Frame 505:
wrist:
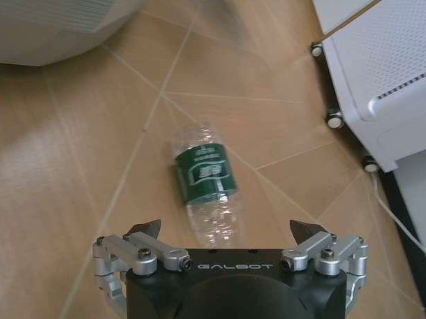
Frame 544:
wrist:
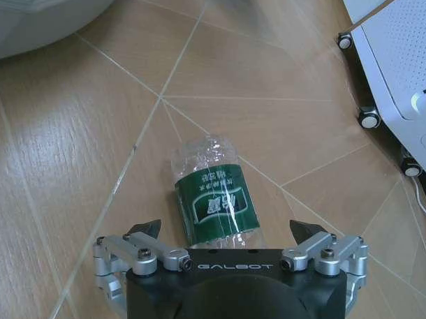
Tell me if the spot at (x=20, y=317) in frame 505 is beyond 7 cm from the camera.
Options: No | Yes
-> Yes
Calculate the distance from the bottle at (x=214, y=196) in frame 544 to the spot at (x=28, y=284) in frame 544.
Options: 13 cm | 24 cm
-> 13 cm
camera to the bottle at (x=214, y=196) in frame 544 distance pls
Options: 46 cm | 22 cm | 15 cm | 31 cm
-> 22 cm
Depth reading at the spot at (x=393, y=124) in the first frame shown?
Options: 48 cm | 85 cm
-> 85 cm
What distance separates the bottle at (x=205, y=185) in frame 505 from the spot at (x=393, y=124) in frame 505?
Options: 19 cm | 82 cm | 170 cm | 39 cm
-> 82 cm
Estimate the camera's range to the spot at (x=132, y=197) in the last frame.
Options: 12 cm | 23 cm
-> 23 cm
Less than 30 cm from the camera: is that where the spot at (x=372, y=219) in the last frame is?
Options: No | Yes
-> No
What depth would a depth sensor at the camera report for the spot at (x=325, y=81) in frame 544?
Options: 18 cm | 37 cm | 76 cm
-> 76 cm
